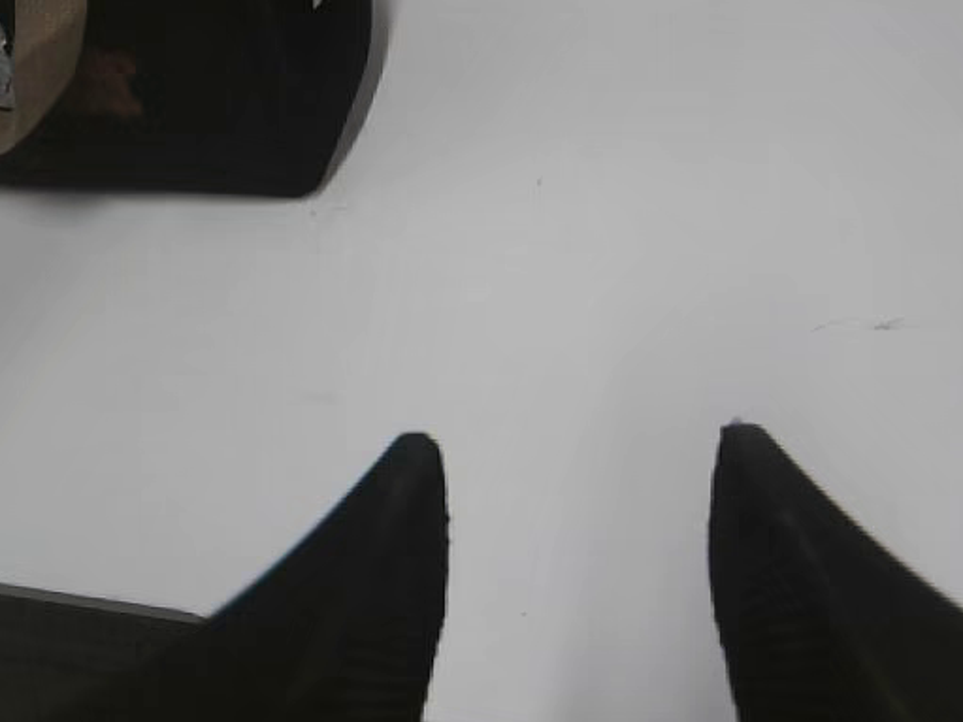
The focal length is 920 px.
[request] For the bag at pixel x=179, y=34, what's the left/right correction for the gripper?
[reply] left by 0.154 m
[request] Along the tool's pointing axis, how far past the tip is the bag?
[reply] 0.287 m
